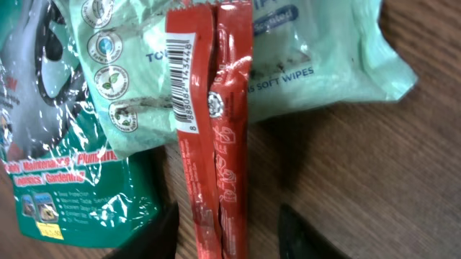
Is the packet at (87, 198) to your left, gripper-wise? Answer yes or no.
Yes

Estimate how far from the lens the packet at (87, 198) is. [cm] Tell me briefly.
It's 13.8 cm away.

